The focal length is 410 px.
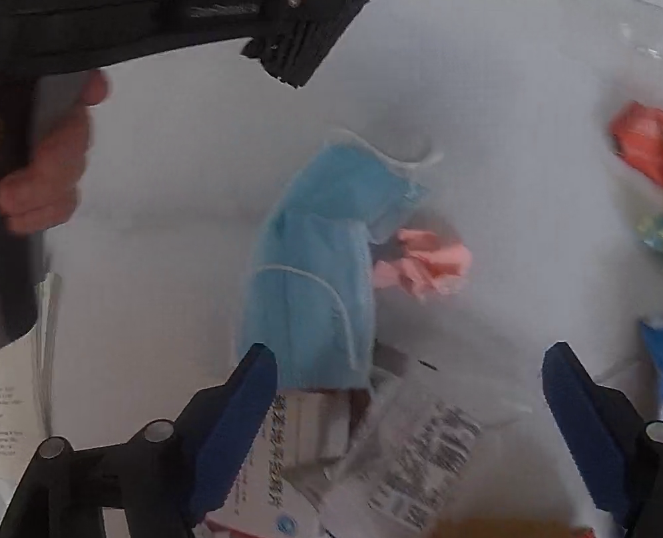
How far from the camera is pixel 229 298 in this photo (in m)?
0.274

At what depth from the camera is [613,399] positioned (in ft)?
0.245

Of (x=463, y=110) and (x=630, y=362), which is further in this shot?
(x=463, y=110)

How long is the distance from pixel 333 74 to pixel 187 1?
252 mm

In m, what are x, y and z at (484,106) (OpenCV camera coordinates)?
(0.099, -0.108, 0.244)

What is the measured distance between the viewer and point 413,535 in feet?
0.467

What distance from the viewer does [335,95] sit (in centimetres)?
29.5

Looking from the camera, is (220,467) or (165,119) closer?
(220,467)

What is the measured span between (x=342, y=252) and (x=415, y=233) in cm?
4.4

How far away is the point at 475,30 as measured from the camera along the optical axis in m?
0.266

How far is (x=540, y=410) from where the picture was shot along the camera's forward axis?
7.12 inches

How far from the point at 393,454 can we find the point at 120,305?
26.6 cm

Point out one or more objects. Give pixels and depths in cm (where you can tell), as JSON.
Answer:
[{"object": "blue face mask", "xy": [323, 264], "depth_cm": 20.5}, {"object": "clear printed wrapper", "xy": [423, 443]}, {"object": "pink crumpled paper", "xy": [430, 261], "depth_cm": 21.0}]

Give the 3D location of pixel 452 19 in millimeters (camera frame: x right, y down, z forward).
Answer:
(91, -203, 278)

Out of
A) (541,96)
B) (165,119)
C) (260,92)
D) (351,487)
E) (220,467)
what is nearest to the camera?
(220,467)

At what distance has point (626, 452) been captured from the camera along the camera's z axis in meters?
0.061

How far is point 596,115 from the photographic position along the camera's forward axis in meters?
0.210

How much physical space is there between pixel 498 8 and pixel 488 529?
362 mm
